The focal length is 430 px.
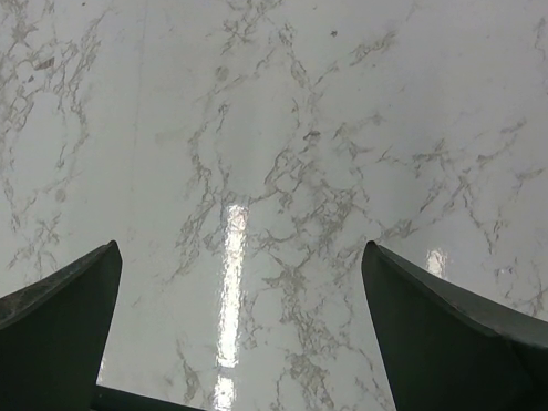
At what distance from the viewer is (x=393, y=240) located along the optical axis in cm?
32.2

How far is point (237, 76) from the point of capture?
0.358 metres

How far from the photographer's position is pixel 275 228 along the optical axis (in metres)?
0.345

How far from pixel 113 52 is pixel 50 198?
0.153 meters

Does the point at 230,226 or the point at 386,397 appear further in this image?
the point at 230,226

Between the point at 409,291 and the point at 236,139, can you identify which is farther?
the point at 236,139

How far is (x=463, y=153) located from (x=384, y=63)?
8.7 centimetres

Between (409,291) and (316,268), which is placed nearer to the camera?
(409,291)

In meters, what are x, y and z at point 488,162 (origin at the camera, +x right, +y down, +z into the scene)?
(0.148, -0.030, 0.307)

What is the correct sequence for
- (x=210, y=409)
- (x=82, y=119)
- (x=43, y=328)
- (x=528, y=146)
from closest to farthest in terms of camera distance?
(x=43, y=328) < (x=528, y=146) < (x=210, y=409) < (x=82, y=119)

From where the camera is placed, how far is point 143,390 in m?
0.370

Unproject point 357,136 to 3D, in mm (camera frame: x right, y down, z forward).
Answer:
(62, -52, 331)

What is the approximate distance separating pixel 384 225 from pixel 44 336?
0.876 ft

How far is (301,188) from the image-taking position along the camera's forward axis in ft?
1.117

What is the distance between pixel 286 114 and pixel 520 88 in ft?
0.542

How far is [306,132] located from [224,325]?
0.169 m

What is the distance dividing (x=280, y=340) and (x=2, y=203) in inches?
12.21

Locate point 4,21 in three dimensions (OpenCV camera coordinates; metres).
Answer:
(-0.283, -0.194, 0.429)

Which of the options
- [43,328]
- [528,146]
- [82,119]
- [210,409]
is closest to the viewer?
[43,328]

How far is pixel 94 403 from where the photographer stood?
38.4cm

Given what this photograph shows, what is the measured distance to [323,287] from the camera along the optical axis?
33.3cm

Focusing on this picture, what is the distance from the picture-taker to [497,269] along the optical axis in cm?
30.4

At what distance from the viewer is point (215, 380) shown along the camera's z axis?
0.353m
